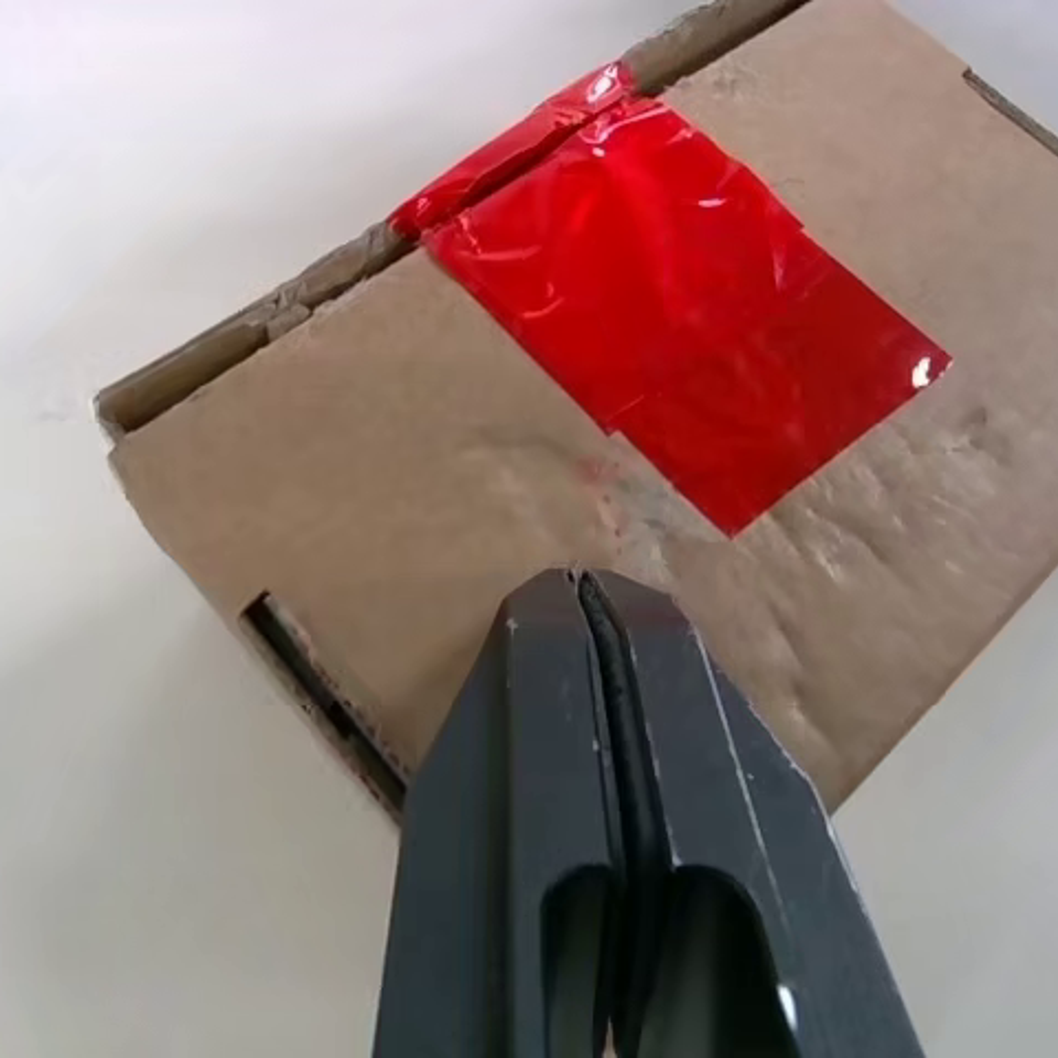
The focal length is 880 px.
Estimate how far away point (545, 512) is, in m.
0.106
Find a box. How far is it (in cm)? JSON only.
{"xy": [358, 463], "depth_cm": 10.7}
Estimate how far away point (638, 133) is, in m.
0.128
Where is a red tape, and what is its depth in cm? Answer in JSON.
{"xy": [638, 258], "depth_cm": 12.0}
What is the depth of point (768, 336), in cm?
11.7
